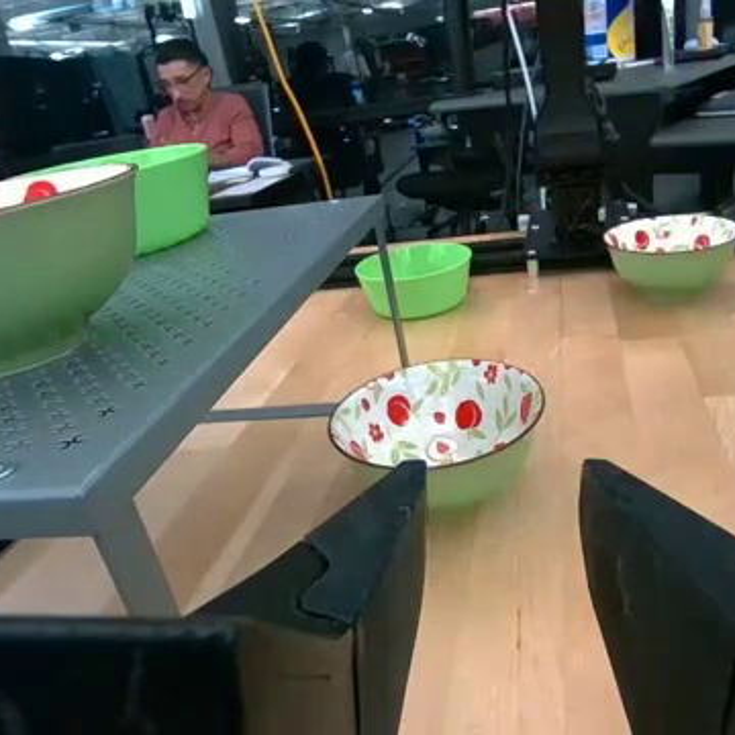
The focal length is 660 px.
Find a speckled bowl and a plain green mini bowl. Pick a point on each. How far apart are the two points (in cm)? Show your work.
Speckled bowl: pixel (689, 258), depth ≈ 56.2 cm
Plain green mini bowl: pixel (176, 164), depth ≈ 36.7 cm
Difference across the image ≈ 35.8 cm
Depth difference = 56.2 - 36.7 = 19.5 cm
Distance = √(difference across the image² + depth difference²) = √(35.8² + 19.5²) = 40.8 cm
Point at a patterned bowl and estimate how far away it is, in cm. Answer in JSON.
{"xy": [448, 411], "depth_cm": 42.7}
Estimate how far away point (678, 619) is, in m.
0.071
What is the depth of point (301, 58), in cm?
272.0
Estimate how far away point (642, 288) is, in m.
0.646
